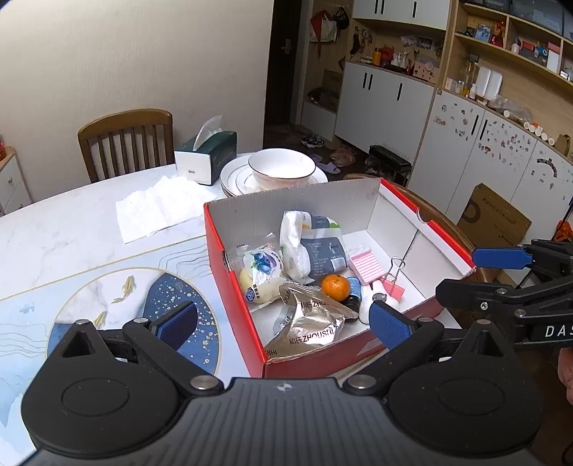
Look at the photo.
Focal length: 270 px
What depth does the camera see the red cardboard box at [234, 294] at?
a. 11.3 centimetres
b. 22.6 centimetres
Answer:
b
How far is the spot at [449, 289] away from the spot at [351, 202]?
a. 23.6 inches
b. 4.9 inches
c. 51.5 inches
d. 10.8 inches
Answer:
d
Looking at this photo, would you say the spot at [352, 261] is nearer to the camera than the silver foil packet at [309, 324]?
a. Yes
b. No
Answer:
b
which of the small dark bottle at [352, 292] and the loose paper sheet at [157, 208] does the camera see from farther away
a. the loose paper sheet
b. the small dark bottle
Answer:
a
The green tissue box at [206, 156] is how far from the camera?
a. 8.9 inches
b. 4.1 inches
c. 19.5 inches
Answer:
c
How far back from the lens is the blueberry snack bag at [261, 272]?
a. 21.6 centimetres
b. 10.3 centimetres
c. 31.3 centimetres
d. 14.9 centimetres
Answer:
c
